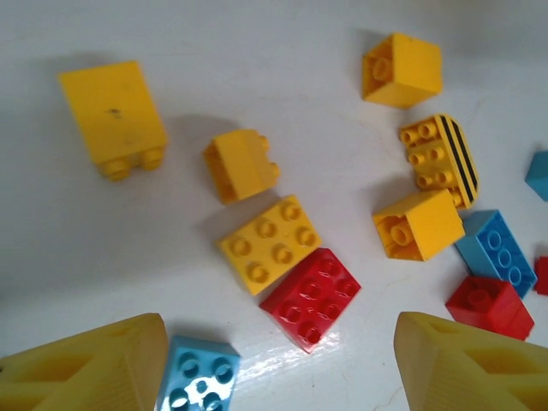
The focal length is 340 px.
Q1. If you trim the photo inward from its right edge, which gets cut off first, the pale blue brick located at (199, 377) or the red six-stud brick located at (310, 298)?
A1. The red six-stud brick

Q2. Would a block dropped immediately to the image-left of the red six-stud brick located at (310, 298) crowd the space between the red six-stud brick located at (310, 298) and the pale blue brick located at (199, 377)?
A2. Yes

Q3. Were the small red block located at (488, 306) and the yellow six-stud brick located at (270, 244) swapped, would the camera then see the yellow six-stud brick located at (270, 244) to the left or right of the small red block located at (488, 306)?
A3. Right

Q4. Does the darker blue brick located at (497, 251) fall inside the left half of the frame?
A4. No

